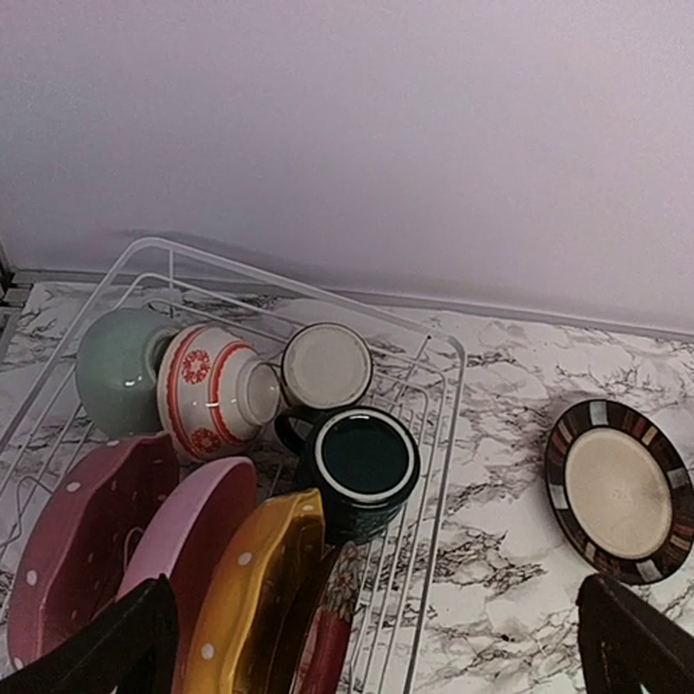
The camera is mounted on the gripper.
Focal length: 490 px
- As seen in the frame, on which horizontal side of the mug at pixel [357, 454] are the fingertips?
= right
- Which way — right or left — should the gripper move to back off from the scalloped orange-yellow plate at pixel [273, 550]?
= right
- If the gripper travels 10cm the way it's pointing, do its fingertips pass the point level with the scalloped orange-yellow plate at pixel [273, 550]? Answer yes or no.
= yes
- To be at the scalloped orange-yellow plate at pixel [273, 550], must the mug at pixel [357, 454] go farther from the camera or closer to it?
= closer
